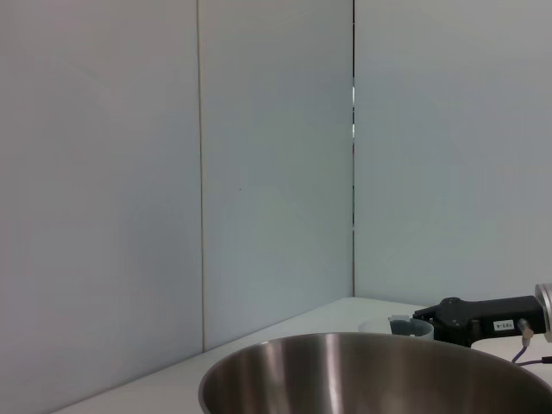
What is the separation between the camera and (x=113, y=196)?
55.8 centimetres

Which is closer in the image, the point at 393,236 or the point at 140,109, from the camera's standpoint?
the point at 140,109

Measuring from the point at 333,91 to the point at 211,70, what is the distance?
0.298 m

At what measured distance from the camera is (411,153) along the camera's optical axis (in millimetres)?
902

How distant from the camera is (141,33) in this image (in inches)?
22.80

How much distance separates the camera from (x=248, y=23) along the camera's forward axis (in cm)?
72.3

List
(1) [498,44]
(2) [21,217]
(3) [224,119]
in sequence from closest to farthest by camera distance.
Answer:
(2) [21,217] → (3) [224,119] → (1) [498,44]

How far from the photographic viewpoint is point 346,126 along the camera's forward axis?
944 mm

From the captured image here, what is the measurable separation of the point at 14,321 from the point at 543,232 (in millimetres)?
716

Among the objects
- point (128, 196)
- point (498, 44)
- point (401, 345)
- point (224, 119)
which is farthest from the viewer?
point (498, 44)

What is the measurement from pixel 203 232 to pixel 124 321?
0.151 meters

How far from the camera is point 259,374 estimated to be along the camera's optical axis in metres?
0.391

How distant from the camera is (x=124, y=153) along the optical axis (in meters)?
0.567

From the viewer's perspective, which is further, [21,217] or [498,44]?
[498,44]

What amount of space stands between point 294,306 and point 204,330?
0.202 m

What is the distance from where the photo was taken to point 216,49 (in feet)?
2.211

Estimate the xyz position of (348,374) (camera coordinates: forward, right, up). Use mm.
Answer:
(421, 63, -132)

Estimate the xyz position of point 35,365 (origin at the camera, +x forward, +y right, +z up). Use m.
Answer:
(0.493, -0.217, -0.145)

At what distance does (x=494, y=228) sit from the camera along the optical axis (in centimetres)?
83.4

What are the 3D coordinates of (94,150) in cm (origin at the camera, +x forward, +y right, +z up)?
(53.7, -17.9, 6.0)

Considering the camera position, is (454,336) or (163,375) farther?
(163,375)

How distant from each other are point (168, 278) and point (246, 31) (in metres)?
0.350

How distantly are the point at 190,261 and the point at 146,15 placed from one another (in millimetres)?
289
